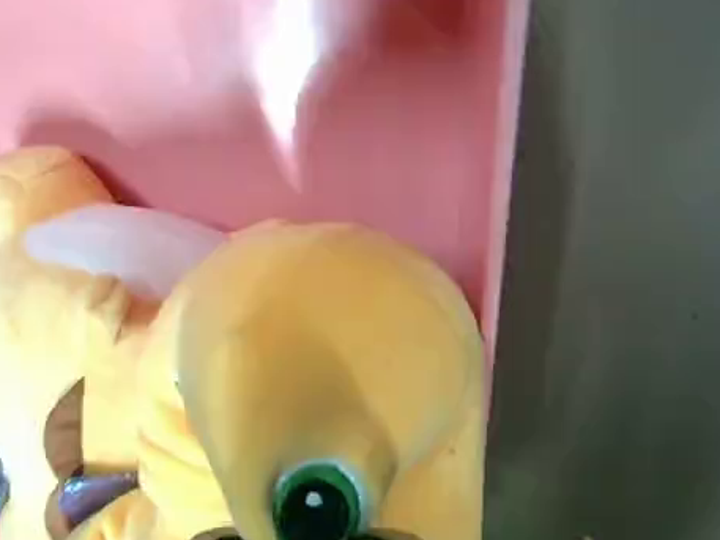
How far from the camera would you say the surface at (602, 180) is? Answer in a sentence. The camera depth at the surface at (602, 180) is 24.9 cm.
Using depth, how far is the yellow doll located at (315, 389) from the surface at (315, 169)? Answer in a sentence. Measured in 3D, the distance from the yellow doll located at (315, 389) to the surface at (315, 169) is 15.9 cm.
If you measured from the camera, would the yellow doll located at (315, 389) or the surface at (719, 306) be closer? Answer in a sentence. Between the surface at (719, 306) and the yellow doll located at (315, 389), the nearer to the camera turns out to be the yellow doll located at (315, 389).
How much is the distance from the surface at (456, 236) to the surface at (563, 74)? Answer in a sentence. The real-world distance between the surface at (456, 236) and the surface at (563, 74) is approximately 7.8 cm.
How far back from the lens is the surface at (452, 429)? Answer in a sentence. Looking through the camera, the surface at (452, 429) is about 14.4 cm away.
